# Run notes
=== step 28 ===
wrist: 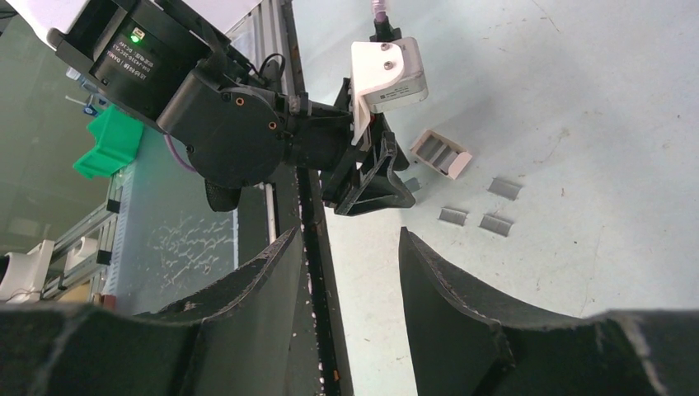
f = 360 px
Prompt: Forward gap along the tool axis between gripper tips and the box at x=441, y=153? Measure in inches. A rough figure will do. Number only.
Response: 8

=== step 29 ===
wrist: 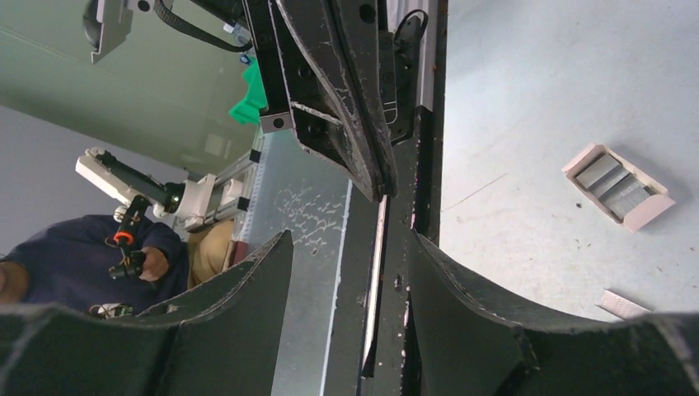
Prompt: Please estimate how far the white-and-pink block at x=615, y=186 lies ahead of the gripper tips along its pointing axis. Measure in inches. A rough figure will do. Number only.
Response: 3

